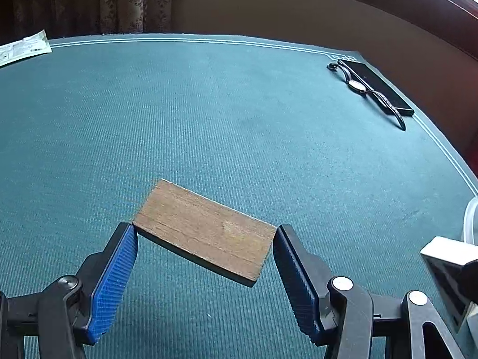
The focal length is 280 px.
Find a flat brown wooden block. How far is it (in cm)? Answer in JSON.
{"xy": [205, 231], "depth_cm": 11.3}
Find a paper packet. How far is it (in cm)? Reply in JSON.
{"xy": [12, 58], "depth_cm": 35.7}
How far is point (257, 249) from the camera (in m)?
0.108
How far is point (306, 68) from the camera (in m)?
0.416
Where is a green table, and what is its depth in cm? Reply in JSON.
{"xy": [158, 120], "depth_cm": 27.5}
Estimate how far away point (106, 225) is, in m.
0.181
